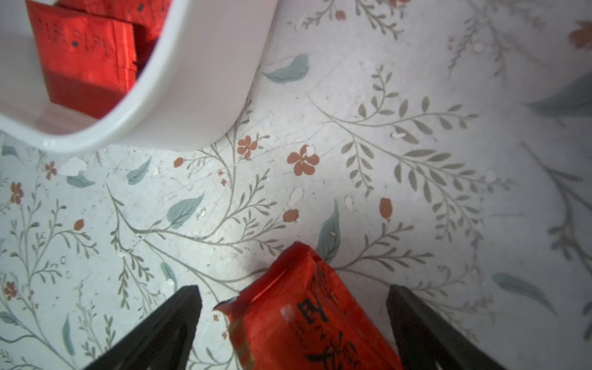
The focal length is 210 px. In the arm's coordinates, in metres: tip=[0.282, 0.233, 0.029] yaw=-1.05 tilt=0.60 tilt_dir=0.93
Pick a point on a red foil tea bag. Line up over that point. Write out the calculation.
Red foil tea bag: at (85, 44)
Where the gripper would land: (303, 284)
Gap right in the image ≈ -0.120 m
Gap up in the image ≈ 0.123 m
Image right, in the arm's axes = (cos(yaw), sin(yaw)) = (cos(-1.05), sin(-1.05)) = (0.498, -0.867)
Image up, in the arm's axes = (-sin(yaw), cos(yaw)) = (0.867, 0.498)
Move = gap right × image right + gap up × image up = -0.120 × (0.498, -0.867) + 0.123 × (0.867, 0.498) = (0.047, 0.165) m
New position = tip + move = (0.282, 0.233) + (0.047, 0.165) = (0.329, 0.398) m
Length of the move = √(0.047² + 0.165²) = 0.172 m
Lined up to begin with (within 0.02 m)? 0.172 ≥ 0.02, so no
